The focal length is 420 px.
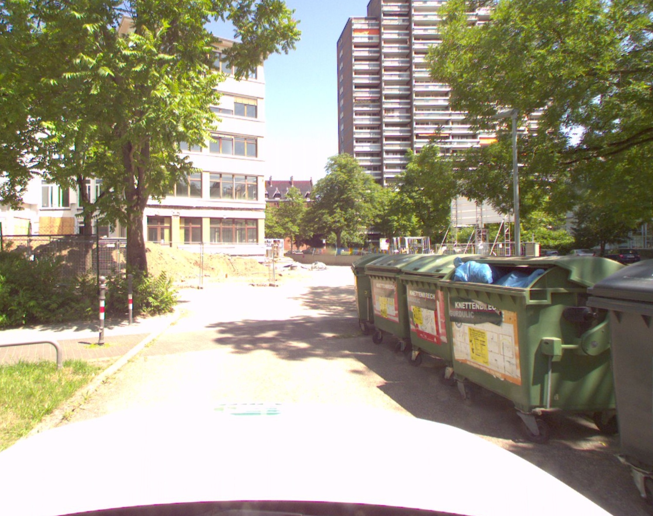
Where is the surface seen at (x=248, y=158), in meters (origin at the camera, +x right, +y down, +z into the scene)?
(-7.77, -9.49, 40.02)

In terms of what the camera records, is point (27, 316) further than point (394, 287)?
Yes

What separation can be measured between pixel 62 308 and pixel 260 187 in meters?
33.8

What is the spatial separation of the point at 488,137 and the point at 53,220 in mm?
37876

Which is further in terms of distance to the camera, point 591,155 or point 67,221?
point 67,221

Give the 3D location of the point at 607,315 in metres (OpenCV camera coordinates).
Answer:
(1.63, 0.33, 2.96)

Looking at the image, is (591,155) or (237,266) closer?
(591,155)

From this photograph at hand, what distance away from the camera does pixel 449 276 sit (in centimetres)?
450

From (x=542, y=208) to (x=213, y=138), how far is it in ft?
49.5

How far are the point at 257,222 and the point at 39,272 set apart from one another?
33.1 m

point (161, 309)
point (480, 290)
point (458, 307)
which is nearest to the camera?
point (480, 290)

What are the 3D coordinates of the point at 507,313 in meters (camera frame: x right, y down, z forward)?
(1.41, 0.44, 3.84)

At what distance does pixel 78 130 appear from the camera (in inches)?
266

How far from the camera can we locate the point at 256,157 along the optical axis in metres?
40.8

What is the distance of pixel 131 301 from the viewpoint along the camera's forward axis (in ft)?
26.7

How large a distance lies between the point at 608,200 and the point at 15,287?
72.9ft

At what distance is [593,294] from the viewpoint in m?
3.05

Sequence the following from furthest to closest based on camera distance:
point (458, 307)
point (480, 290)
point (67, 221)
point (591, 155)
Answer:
point (67, 221) > point (591, 155) > point (458, 307) > point (480, 290)

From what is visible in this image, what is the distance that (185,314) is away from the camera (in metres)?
9.42

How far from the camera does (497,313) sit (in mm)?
3931

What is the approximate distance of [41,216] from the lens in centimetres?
3654

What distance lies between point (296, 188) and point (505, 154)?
1895 inches

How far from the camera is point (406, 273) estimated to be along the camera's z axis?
596 centimetres
